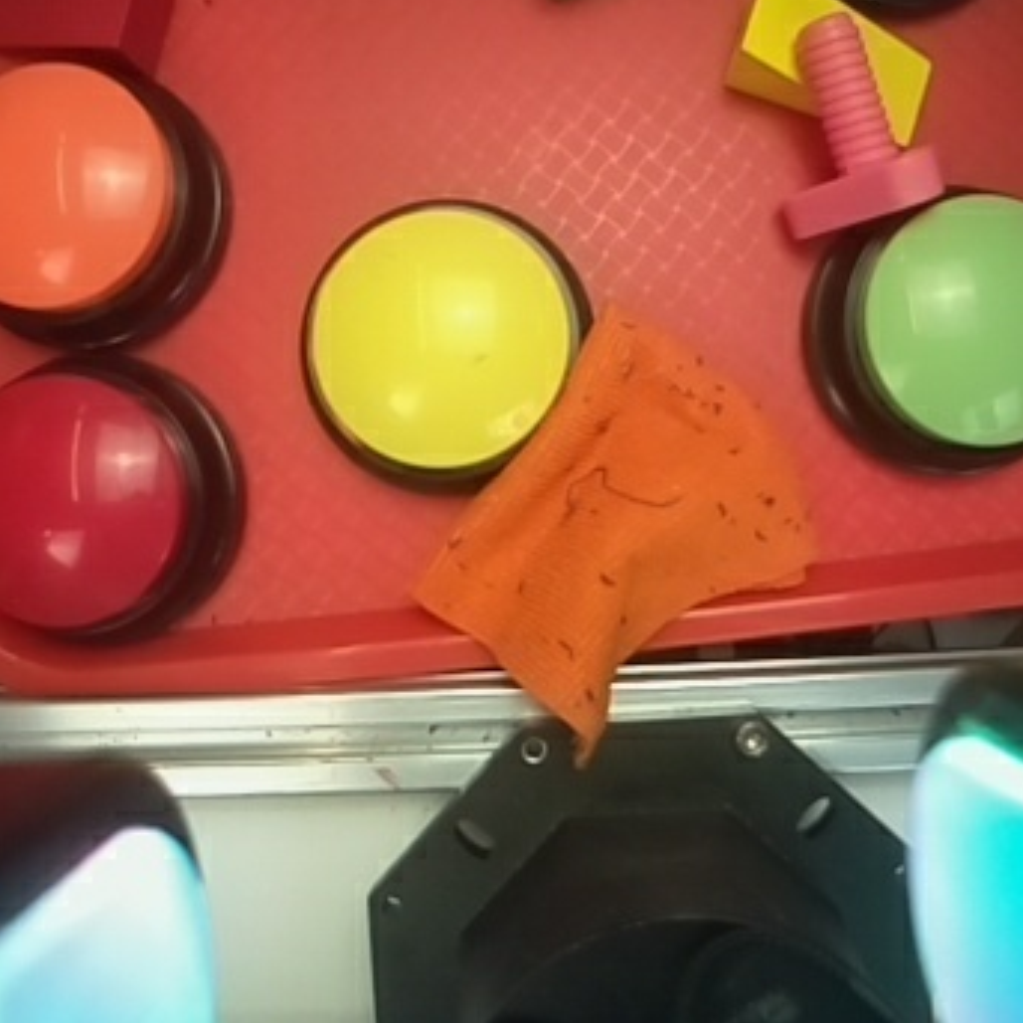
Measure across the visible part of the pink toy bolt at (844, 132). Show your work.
Real size ≈ 5.9 cm
Endpoints: (812, 23), (870, 220)
Size in the image = √((870 − 812)² + (220 − 23)²) = 205 px
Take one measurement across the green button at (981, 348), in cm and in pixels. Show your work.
Real size ≈ 7.1 cm
Endpoints: (981, 195), (981, 445)
Size in the image = 445 − 195 = 250 px
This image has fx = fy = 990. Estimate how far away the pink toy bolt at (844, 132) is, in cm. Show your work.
Distance from the camera = focal length × real size / size in the image = 990 × 5.9 / 205 = 28.5 cm
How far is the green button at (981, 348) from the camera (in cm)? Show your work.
Distance from the camera = focal length × real size / size in the image = 990 × 7.1 / 250 = 28.1 cm
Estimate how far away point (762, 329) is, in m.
0.31
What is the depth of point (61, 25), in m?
0.29
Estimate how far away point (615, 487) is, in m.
0.28
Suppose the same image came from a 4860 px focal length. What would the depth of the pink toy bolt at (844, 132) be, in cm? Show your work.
Distance from the camera = focal length × real size / size in the image = 4860 × 5.9 / 205 = 139.9 cm
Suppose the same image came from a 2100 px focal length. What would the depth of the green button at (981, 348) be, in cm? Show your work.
Distance from the camera = focal length × real size / size in the image = 2100 × 7.1 / 250 = 59.6 cm
